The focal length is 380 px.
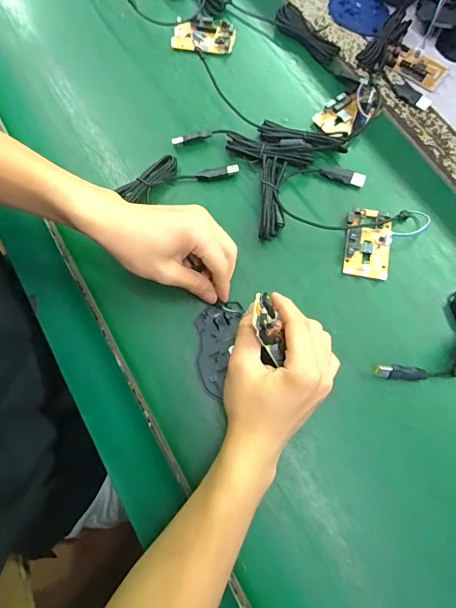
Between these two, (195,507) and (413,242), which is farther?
(413,242)

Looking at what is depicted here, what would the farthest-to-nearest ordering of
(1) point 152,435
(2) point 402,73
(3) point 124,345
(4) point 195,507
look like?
(2) point 402,73 → (3) point 124,345 → (1) point 152,435 → (4) point 195,507

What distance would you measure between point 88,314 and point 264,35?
42.7 centimetres

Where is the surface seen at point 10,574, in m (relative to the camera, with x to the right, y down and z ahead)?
(-0.249, 0.308, 0.436)

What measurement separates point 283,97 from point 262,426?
39.3 cm

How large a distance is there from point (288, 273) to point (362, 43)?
328mm

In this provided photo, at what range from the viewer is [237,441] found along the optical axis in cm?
30.7

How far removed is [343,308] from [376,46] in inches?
13.71

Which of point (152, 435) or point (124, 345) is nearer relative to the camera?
point (152, 435)

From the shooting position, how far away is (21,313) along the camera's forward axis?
40.2 cm

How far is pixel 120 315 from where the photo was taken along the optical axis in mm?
398

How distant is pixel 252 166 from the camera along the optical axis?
43.9 centimetres

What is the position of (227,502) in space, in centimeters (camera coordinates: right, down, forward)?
(-0.1, 14.9, 28.7)

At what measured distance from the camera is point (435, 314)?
38.7cm

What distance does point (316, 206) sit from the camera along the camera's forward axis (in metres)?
0.43

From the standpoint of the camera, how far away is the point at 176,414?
36.4 cm

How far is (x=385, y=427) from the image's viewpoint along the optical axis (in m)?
0.36

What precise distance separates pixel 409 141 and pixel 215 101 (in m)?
0.24

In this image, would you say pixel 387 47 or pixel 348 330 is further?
pixel 387 47

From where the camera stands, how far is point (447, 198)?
1.401 ft

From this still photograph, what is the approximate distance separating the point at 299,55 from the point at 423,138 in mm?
191

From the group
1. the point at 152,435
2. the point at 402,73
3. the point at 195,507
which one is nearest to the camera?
the point at 195,507

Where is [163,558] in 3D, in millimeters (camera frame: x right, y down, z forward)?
(-48, 192, 288)
